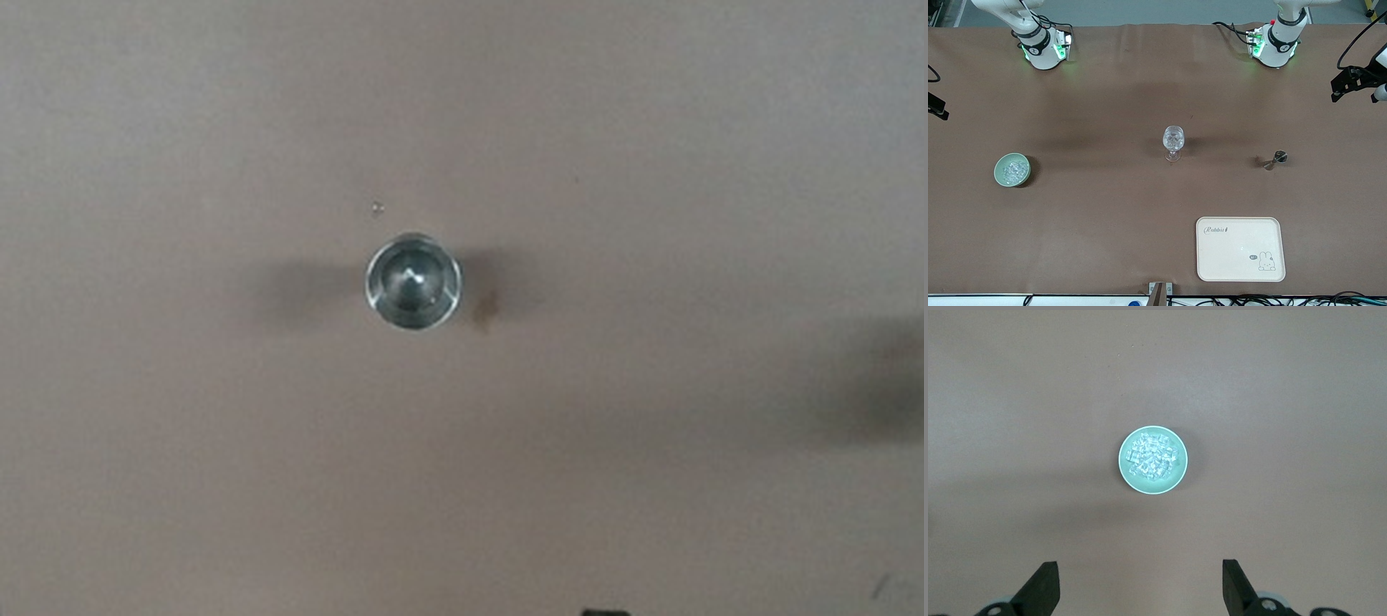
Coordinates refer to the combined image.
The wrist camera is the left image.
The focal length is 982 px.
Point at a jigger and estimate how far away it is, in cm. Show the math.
Location: (410, 281)
Opposite edges: (366, 282), (460, 282)
Size in the image = 460 - 366 = 94 px
True size ≈ 5.5 cm
Distance from the camera = focal length * true size / size in the image = 982 * 5.5 / 94 = 57.5 cm
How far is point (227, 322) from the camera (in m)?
0.617
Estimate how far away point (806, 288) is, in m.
0.605
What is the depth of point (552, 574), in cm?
63.3
